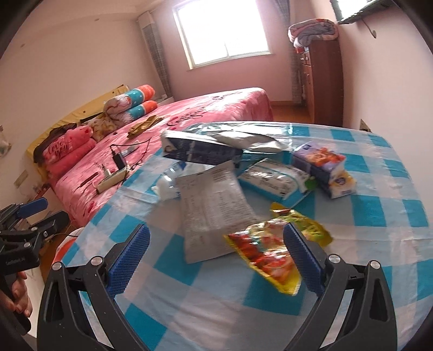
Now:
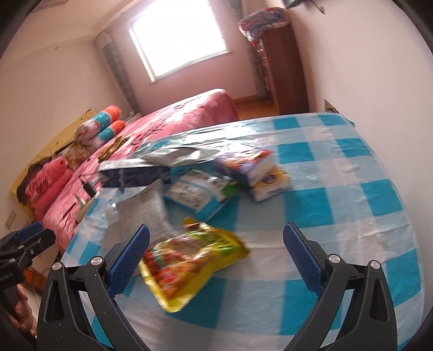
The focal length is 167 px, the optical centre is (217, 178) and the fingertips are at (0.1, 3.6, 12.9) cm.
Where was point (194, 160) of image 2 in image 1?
[277, 149]
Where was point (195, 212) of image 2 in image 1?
[282, 199]
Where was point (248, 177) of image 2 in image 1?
[330, 175]
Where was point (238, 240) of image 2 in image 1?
[324, 230]
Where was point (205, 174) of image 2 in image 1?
[284, 165]
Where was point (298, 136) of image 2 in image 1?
[354, 149]
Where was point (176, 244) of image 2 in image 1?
[272, 228]
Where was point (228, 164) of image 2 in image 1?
[311, 159]
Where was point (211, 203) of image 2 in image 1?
[295, 193]
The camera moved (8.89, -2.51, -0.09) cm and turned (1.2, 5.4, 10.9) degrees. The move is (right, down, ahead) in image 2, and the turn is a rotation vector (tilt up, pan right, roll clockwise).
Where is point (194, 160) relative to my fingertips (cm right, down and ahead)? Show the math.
Same point in image 1: (277, 149)
Lens distortion: small
Corrected for the turn = (277, 149) rotated by (-1.2, -5.4, -10.9) degrees = (254, 144)
Parallax in x = 254 - 194 = 60 px
Pixels from centre = 254 - 217 = 37 px
Depth = (focal length * move right - pixels from centre * move ahead) / parallax = (167 * 8.89 - 37 * (-0.09)) / 60 = (1484.63 - (-3.33)) / 60 = 1487.96 / 60 = 24.8 cm
Right of the camera = (x - centre x) * depth / focal length = (194 - 217) * 24.8 / 167 = -3.4 cm
Down from the camera = (y - centre y) * depth / focal length = (160 - 178) * 24.8 / 167 = -2.7 cm
Offset = (right, down, depth) - fingertips = (-3.4, -2.7, 24.8) - (0.1, 3.6, 12.9) = (-3.5, -6.3, 11.9) cm
Is that point where the fingertips would close? no
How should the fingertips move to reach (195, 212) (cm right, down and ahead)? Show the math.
Same point in image 1: (282, 199)
Lens distortion: small
Corrected for the turn = (282, 199) rotated by (-1.2, -5.4, -10.9) degrees = (268, 191)
Parallax in x = 268 - 195 = 73 px
Pixels from centre = 268 - 217 = 51 px
Depth = (focal length * move right - pixels from centre * move ahead) / parallax = (167 * 8.89 - 51 * (-0.09)) / 73 = (1484.63 - (-4.59)) / 73 = 1489.22 / 73 = 20.4 cm
Right of the camera = (x - centre x) * depth / focal length = (195 - 217) * 20.4 / 167 = -2.7 cm
Down from the camera = (y - centre y) * depth / focal length = (212 - 178) * 20.4 / 167 = 4.2 cm
Offset = (right, down, depth) - fingertips = (-2.7, 4.2, 20.4) - (0.1, 3.6, 12.9) = (-2.8, 0.6, 7.5) cm
Is that point where the fingertips would close? no
